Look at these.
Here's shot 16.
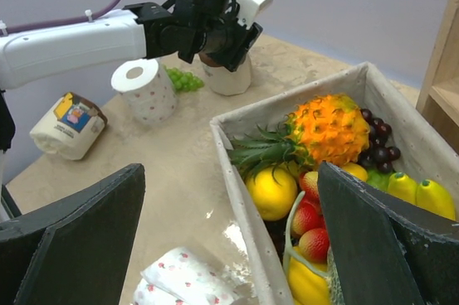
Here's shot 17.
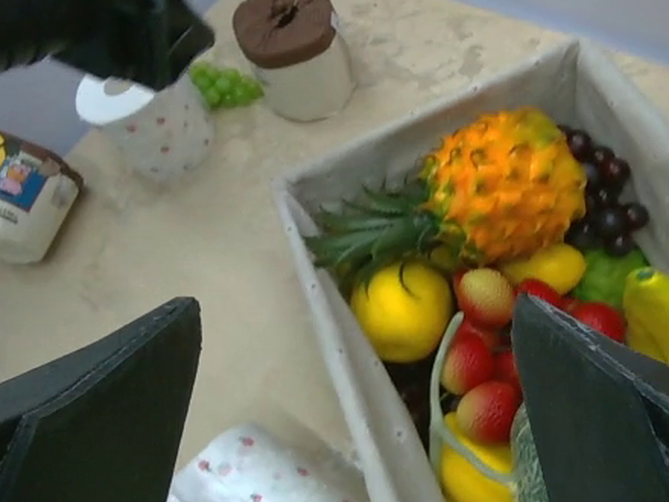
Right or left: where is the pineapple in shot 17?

right

